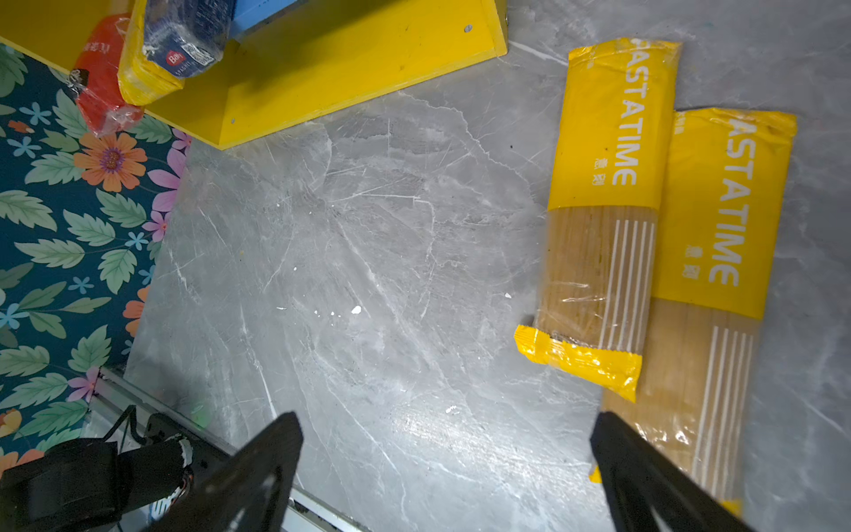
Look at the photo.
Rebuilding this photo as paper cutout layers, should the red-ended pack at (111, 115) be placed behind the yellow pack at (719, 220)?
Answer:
yes
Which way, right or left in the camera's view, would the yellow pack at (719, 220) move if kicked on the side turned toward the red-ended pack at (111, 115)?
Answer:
right
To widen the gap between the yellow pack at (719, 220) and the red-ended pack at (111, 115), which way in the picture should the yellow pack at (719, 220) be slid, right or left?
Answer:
right
